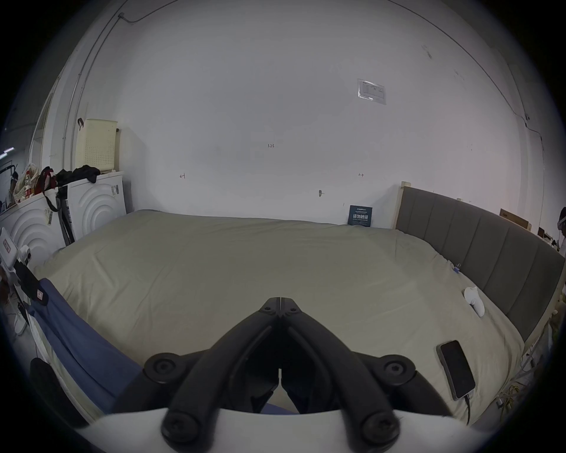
Operator: Distance from the spot at [362, 200] to the spot at [242, 295] (cm)? Roughly is fine. Number only.
Robot: 101
Operator: need distance the spot at [292, 368] to the spot at [361, 326]
In cm, please. Roughly is fine. Number only.
Robot: 33
Operator: Is the spot at [230, 321] more remote from the camera than the spot at [242, 295]? Write 1 for yes and 0 for no.
Robot: 0
